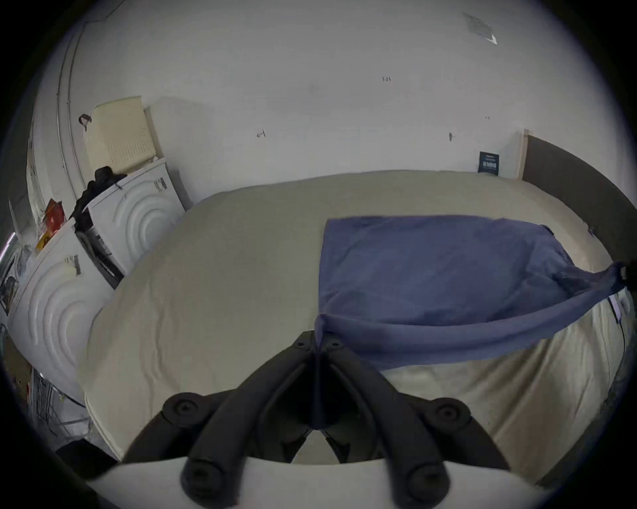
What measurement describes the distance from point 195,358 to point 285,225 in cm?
38.6

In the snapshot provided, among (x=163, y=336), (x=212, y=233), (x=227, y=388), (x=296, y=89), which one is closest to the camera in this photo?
(x=227, y=388)

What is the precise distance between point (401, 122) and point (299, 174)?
585 mm

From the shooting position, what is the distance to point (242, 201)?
2.441 feet

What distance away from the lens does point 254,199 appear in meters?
0.736

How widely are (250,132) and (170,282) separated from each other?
0.797 m

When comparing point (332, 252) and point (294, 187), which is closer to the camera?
point (332, 252)

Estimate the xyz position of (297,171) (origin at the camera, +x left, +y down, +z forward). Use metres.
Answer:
(0.110, -0.437, 0.910)

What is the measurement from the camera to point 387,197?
1.820 ft

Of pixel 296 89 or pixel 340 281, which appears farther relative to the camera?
pixel 296 89

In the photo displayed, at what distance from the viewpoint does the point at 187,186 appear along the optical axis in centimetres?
97.8

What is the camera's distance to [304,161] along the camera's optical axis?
874 mm

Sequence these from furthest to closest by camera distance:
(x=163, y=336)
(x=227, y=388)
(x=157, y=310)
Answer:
1. (x=157, y=310)
2. (x=163, y=336)
3. (x=227, y=388)

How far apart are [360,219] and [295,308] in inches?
10.78

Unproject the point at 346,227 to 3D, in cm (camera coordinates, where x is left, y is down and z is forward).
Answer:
(-6.3, -6.3, 42.2)

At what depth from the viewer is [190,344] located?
0.833ft

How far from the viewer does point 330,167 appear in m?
0.884

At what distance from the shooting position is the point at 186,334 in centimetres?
26.9

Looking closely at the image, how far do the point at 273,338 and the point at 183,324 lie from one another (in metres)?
0.202

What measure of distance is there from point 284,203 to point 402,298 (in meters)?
0.518

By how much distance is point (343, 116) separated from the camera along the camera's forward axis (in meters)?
0.714

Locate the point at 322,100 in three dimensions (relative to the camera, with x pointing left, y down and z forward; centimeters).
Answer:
(-1.8, -70.9, 67.3)

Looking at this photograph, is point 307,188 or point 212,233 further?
point 307,188
